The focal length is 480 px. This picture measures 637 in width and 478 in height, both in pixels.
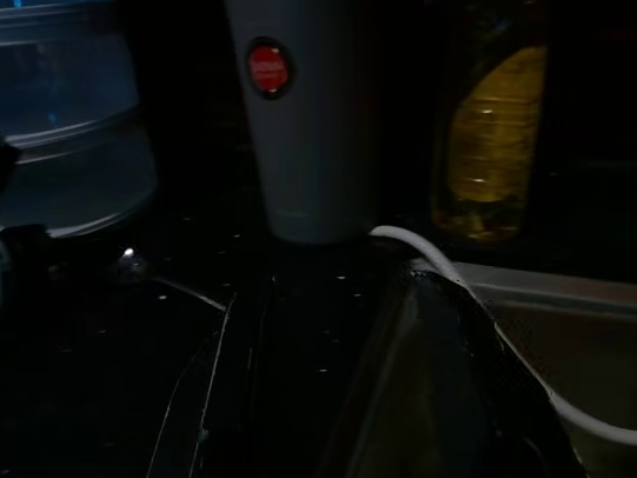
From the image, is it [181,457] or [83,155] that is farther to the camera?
[83,155]

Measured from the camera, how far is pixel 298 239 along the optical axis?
43.1 centimetres

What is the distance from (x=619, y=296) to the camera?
37.8cm

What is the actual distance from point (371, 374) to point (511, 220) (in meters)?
0.20

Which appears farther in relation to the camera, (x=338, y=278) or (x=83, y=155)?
(x=83, y=155)

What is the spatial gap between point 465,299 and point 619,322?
35.4cm

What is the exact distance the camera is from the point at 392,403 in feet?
1.12

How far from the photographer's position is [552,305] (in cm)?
39.0

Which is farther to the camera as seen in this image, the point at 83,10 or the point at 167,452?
the point at 83,10

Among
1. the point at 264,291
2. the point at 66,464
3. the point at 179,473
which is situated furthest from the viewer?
the point at 66,464

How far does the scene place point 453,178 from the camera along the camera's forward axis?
0.43 meters

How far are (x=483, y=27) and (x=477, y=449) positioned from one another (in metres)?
0.36

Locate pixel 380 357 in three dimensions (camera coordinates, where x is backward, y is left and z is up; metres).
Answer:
(-0.339, -0.044, -0.083)

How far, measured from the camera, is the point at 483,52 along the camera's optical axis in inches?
14.52

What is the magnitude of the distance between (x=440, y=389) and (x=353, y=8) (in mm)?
321

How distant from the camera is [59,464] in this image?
0.25 m

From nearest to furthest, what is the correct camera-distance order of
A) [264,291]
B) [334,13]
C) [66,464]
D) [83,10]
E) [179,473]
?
[179,473] → [264,291] → [66,464] → [334,13] → [83,10]

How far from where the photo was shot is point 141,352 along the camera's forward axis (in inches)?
12.61

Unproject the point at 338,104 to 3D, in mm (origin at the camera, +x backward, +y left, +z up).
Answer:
(-370, -16, 106)

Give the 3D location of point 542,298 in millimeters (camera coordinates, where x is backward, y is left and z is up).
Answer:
(-393, -182, -48)

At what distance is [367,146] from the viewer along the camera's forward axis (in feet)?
1.32

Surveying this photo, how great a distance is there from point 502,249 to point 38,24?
17.34 inches

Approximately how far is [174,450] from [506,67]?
385 mm
